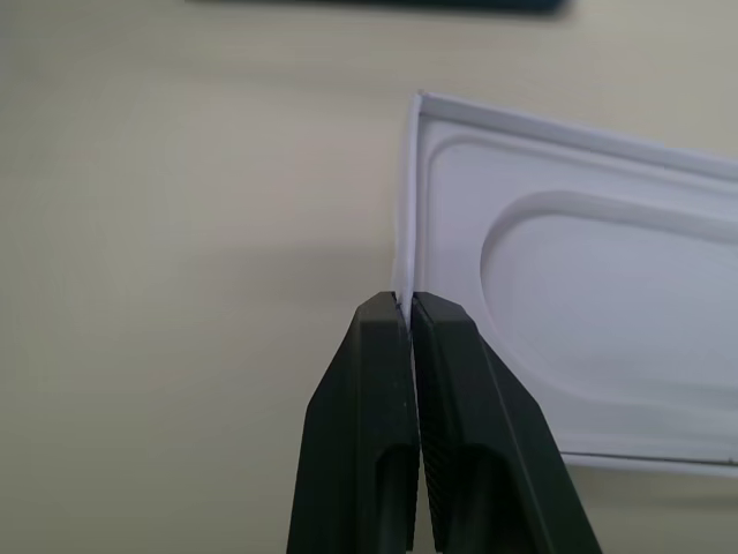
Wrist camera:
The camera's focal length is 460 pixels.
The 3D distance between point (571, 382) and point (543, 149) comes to 6.5 centimeters.
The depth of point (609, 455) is 9.3 centimeters.
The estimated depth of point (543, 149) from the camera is 12.7 centimeters.
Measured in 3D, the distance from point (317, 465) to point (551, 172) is 10.4 centimeters.
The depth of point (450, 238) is 11.1 centimeters.
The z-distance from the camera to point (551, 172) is 12.6 centimeters.
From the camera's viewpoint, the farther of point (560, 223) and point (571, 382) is point (560, 223).
